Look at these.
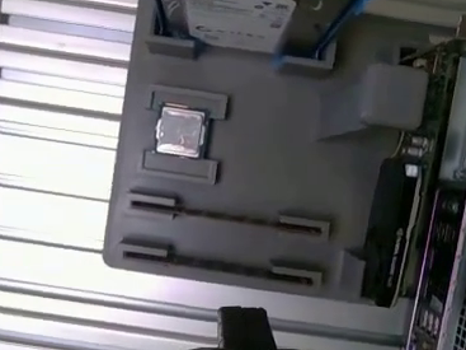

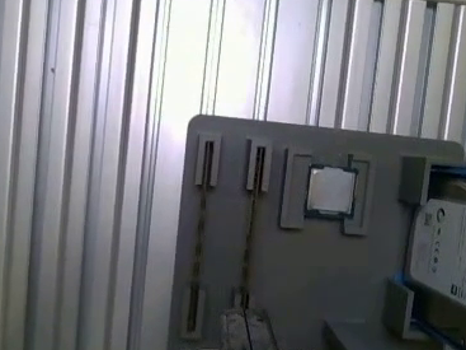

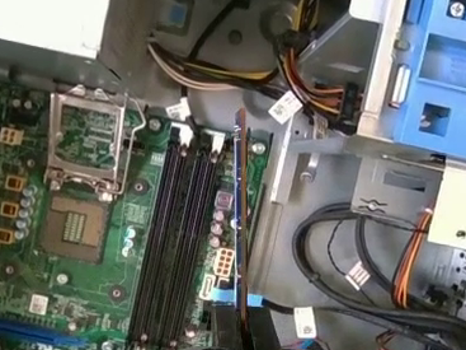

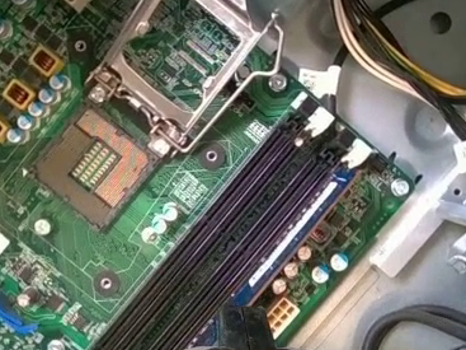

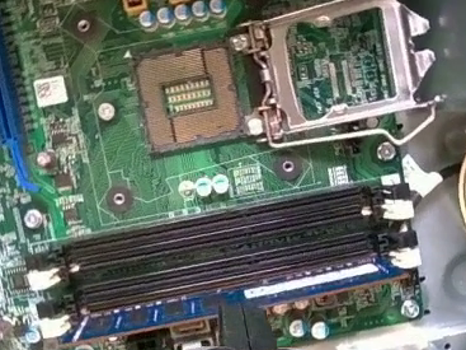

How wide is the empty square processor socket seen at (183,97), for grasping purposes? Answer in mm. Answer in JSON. {"value_mm": 40}
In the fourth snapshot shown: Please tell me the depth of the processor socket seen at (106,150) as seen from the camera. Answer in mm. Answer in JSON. {"value_mm": 222}
